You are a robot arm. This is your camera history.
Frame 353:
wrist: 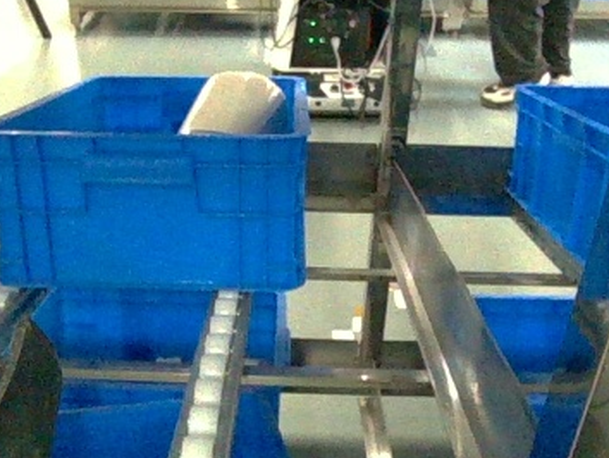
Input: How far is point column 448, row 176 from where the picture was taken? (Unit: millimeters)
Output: approx. 1058 mm
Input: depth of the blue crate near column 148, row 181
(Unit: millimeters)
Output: approx. 647 mm
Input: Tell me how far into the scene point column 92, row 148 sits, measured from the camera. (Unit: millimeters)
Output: approx. 636 mm
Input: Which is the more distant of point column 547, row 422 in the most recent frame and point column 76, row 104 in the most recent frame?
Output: point column 76, row 104 in the most recent frame
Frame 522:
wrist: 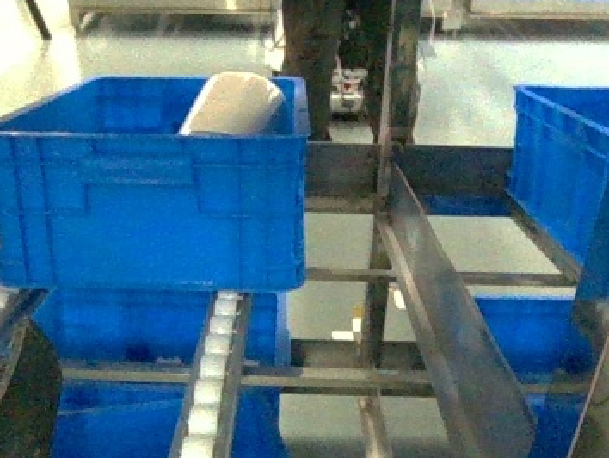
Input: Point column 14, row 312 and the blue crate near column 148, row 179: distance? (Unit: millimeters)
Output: approx. 199 mm
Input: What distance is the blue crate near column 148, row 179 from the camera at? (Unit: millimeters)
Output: approx. 647 mm
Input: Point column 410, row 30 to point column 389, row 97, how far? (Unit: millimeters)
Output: approx. 107 mm
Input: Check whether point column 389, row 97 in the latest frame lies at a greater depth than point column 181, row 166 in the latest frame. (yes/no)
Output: yes
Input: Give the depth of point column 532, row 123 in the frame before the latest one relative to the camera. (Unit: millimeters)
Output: approx. 953 mm
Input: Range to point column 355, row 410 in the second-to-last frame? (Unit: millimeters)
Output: approx. 1340 mm
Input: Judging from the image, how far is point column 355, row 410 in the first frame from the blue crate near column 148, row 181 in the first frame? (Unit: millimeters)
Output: approx. 831 mm
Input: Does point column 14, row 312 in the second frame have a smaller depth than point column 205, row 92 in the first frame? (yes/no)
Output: yes
